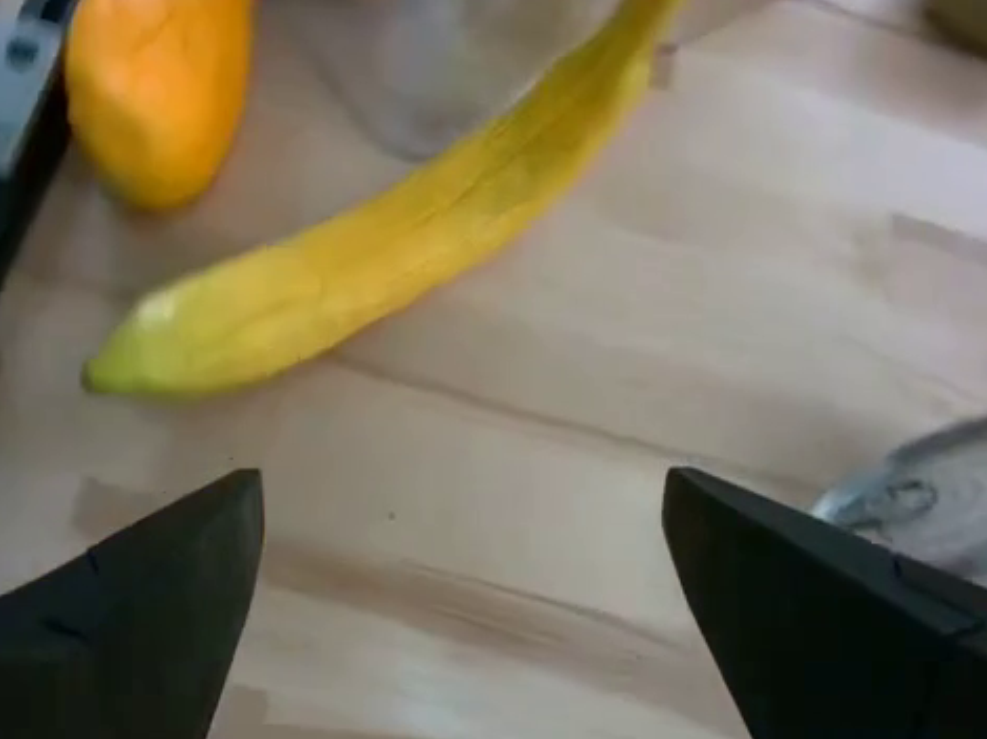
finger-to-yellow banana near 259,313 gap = 10.0 centimetres
